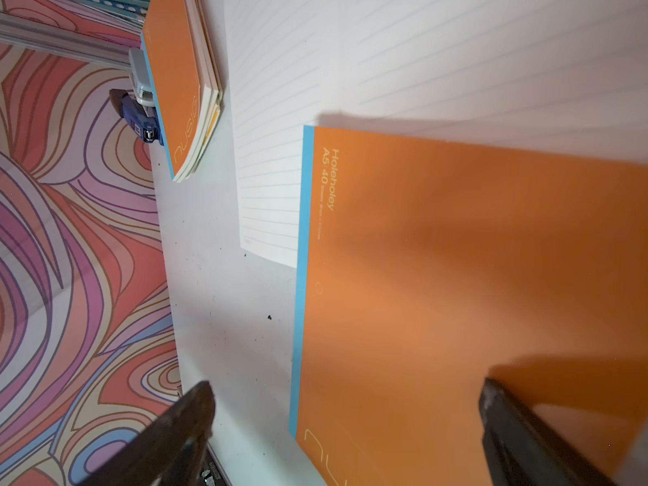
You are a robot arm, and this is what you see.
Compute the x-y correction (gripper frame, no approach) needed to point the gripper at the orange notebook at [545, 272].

Right 5.8 centimetres / up 4.2 centimetres

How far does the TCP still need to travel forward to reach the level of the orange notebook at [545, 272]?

~0.8 centimetres

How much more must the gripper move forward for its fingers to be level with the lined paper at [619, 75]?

~1.6 centimetres

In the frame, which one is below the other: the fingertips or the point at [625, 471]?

The point at [625, 471]

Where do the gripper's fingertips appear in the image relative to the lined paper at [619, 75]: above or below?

Below

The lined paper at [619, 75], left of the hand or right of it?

Right

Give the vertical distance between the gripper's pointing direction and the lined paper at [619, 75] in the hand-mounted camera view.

Up 9.1 centimetres

